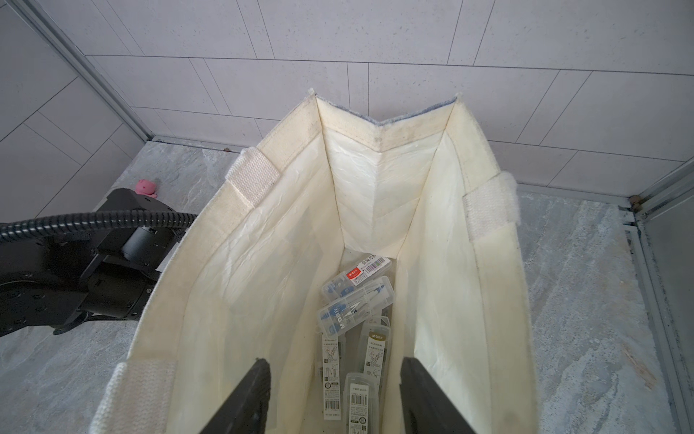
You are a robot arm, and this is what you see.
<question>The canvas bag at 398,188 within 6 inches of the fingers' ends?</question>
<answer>no</answer>
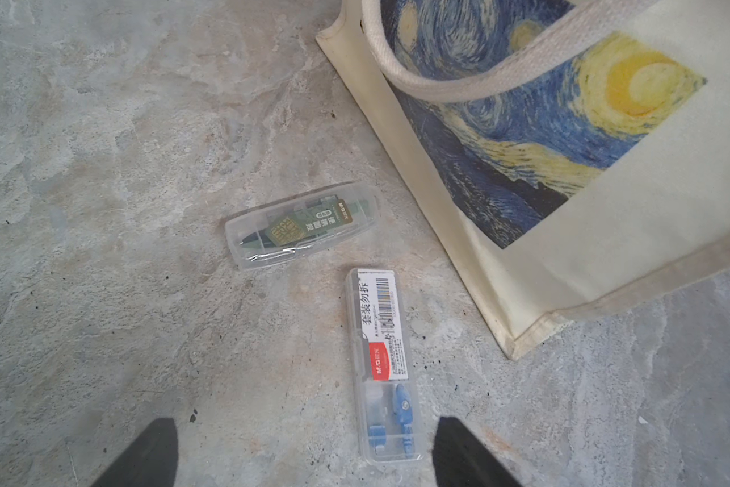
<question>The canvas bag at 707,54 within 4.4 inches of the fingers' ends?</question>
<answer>no</answer>
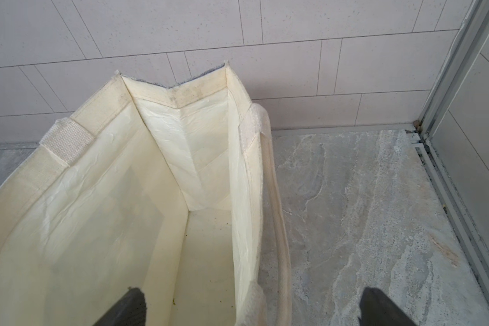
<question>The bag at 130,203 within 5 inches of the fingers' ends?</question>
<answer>no</answer>
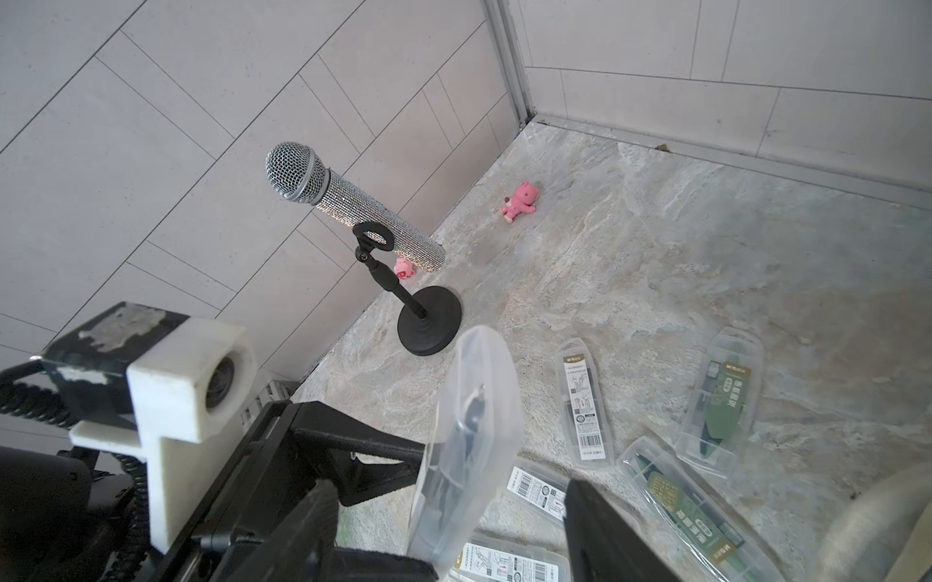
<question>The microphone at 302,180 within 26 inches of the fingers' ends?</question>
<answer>yes</answer>
